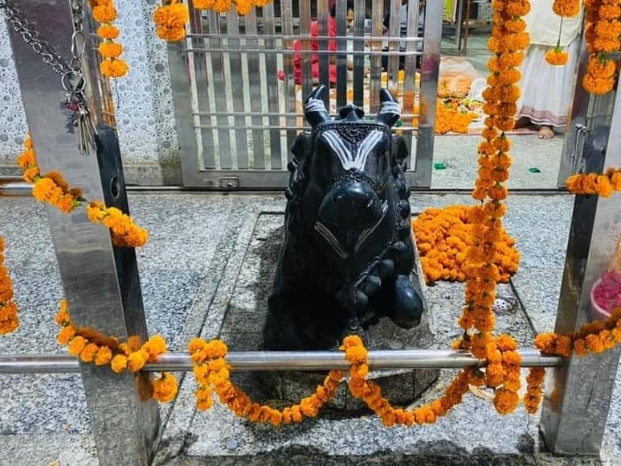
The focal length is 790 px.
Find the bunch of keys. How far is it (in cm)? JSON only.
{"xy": [79, 121], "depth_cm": 154.0}
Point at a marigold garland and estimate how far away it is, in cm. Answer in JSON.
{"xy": [238, 397], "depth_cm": 179.9}
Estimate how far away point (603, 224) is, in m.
1.726
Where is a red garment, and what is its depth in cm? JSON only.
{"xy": [313, 55], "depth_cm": 335.1}
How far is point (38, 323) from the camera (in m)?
2.439
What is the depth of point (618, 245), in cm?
174.3
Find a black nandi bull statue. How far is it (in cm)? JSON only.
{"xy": [343, 231], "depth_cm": 183.9}
